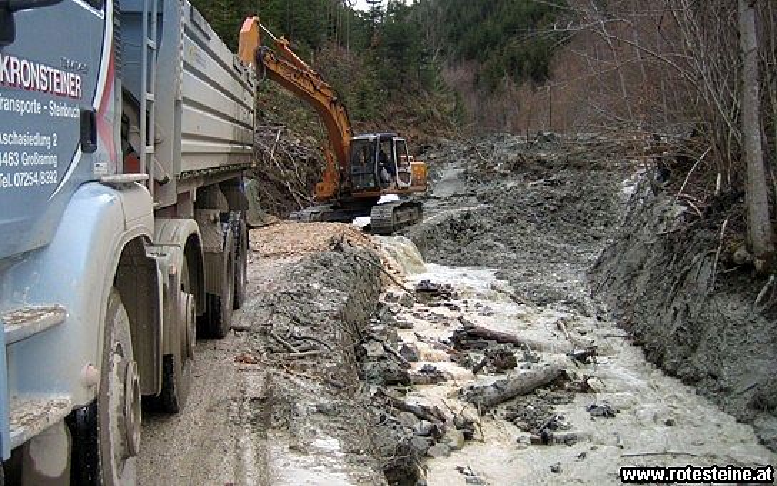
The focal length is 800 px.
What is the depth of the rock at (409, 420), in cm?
774.6
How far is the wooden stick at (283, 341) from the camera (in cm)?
789.6
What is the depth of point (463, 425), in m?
7.945
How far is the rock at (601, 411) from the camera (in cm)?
857.0
